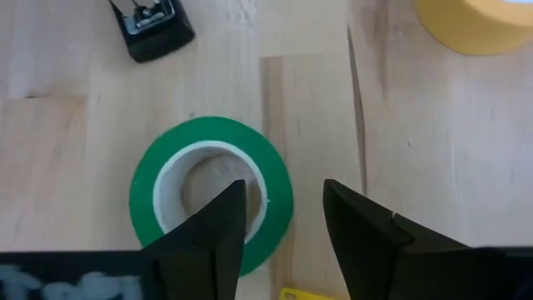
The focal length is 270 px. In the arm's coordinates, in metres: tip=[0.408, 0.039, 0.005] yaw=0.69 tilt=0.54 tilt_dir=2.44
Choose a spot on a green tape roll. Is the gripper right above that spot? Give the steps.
Green tape roll: at (208, 137)
Going straight down, the gripper lands at: (291, 194)
Error right in the image ~ -0.031 m
Error up in the image ~ 0.022 m
Image right, in the arm's axes = (cos(yaw), sin(yaw)) = (cos(0.69), sin(0.69)) = (0.771, 0.637)
Image up, in the arm's axes = (-sin(yaw), cos(yaw)) = (-0.637, 0.771)
Move = error right * image right + error up * image up = -0.031 * (0.771, 0.637) + 0.022 * (-0.637, 0.771) = (-0.038, -0.003) m
Target = tip + move = (0.408, 0.039) + (-0.038, -0.003) = (0.370, 0.036) m
Distance to move = sqrt((-0.038)**2 + (-0.003)**2) = 0.038 m
Lined up (within 0.02 m)? 0.038 >= 0.02, so no
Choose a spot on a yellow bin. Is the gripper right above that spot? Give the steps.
Yellow bin: at (484, 27)
Going straight down, the gripper lands at: (291, 194)
Error right in the image ~ 0.079 m
Error up in the image ~ 0.068 m
Image right, in the arm's axes = (cos(yaw), sin(yaw)) = (cos(0.69), sin(0.69)) = (0.771, 0.637)
Image up, in the arm's axes = (-sin(yaw), cos(yaw)) = (-0.637, 0.771)
Move = error right * image right + error up * image up = 0.079 * (0.771, 0.637) + 0.068 * (-0.637, 0.771) = (0.018, 0.103) m
Target = tip + move = (0.408, 0.039) + (0.018, 0.103) = (0.426, 0.142) m
Distance to move = sqrt(0.018**2 + 0.103**2) = 0.105 m
Lined up (within 0.02 m)? 0.105 >= 0.02, so no
